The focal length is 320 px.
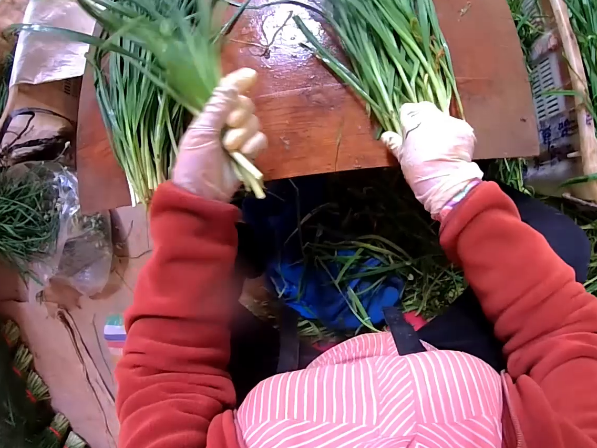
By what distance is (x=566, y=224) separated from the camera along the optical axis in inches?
11.46

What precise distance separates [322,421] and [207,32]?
0.514m

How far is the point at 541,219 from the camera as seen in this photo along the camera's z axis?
0.321m

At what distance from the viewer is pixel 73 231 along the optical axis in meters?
0.724

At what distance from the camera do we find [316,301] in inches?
26.58

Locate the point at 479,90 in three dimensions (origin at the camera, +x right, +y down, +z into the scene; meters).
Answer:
(0.243, -0.190, 0.368)

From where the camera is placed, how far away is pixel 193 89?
275 mm

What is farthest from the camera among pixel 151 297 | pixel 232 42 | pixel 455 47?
pixel 232 42

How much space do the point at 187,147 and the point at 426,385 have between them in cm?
27.7

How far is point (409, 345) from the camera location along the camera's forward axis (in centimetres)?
34.5

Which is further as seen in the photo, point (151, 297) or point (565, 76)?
point (565, 76)

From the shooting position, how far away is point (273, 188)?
28.55 inches

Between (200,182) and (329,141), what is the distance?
0.200m

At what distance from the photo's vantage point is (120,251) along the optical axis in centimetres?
87.4

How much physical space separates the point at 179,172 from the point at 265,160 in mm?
172

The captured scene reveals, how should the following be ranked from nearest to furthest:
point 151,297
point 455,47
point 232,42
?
point 151,297
point 455,47
point 232,42

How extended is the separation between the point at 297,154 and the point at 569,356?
38.5cm

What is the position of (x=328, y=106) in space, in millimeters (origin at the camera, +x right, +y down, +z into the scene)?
(35, -155, 407)

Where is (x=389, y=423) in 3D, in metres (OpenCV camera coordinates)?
(0.057, 0.138, 0.184)

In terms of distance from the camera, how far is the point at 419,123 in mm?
289

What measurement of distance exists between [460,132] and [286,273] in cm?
46.8

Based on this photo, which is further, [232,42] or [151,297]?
[232,42]
